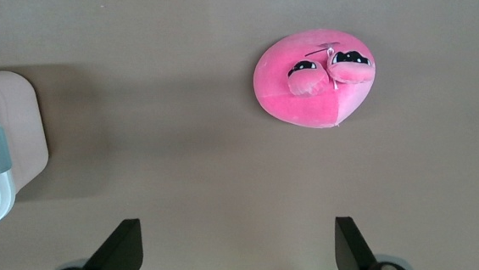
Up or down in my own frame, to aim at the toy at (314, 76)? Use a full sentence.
As shown by the wrist cam, the gripper reaches the toy at (314, 76) in aim by moving up.

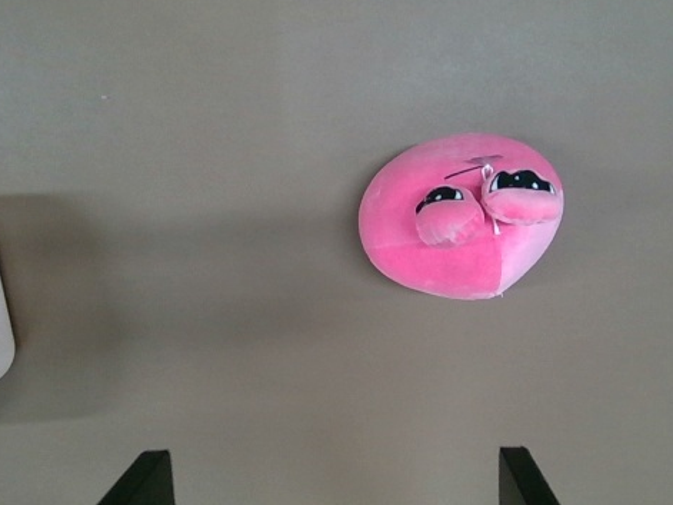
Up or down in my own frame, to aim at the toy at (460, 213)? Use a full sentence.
As shown by the wrist cam, the gripper reaches the toy at (460, 213) in aim by moving up.

